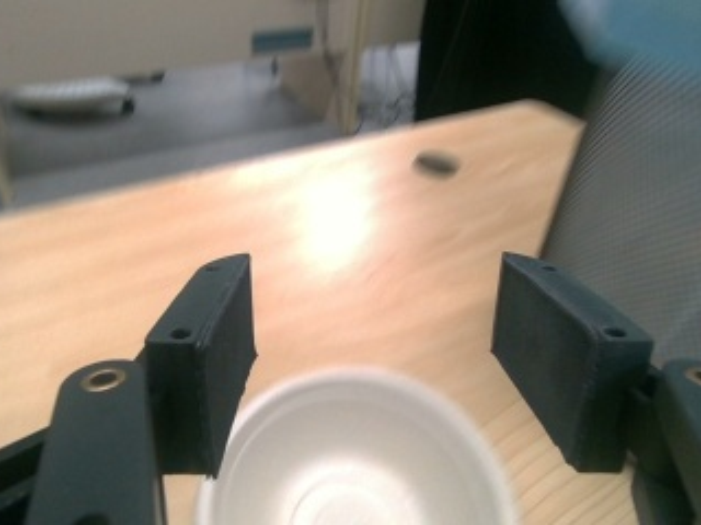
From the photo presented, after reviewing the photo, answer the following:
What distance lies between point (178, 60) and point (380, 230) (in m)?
1.214

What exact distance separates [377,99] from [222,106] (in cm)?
66.9

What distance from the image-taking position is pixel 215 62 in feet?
4.672

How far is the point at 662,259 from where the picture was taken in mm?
221

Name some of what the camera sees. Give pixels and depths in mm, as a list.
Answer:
- bowl (355, 460): 257 mm
- bin (684, 206): 205 mm

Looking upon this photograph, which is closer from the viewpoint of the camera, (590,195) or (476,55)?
(590,195)

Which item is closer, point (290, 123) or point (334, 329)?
point (334, 329)

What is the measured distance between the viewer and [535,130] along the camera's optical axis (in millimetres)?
631

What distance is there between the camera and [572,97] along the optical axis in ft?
4.526

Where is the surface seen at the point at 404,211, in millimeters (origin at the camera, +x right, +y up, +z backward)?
(50, 48, -452)

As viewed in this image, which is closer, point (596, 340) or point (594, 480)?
point (596, 340)

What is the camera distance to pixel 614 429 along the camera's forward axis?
0.075 metres

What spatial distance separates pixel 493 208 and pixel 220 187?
0.267 m

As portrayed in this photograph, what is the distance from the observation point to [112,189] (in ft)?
4.691

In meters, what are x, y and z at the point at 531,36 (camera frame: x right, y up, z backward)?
(0.521, 0.656, -1.393)

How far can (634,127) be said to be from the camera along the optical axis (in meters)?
0.220

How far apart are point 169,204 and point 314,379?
256mm

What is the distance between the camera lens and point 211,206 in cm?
42.6
